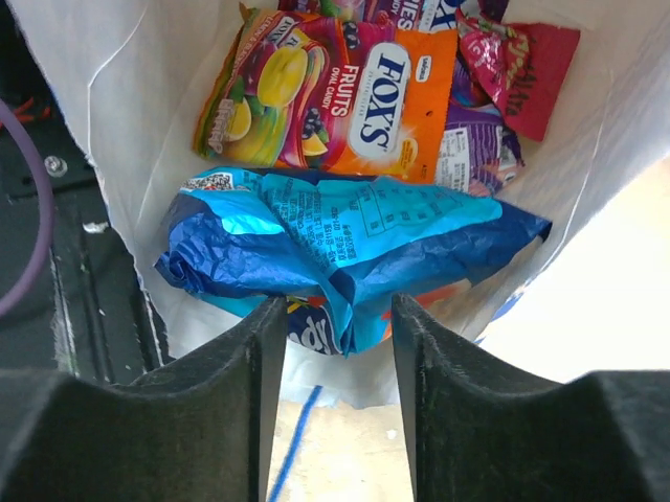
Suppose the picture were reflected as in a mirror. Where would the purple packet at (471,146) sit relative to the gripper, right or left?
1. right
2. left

2.

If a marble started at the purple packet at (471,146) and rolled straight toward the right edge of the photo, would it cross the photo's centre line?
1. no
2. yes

1.

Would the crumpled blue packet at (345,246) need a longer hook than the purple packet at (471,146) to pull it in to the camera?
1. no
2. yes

1.

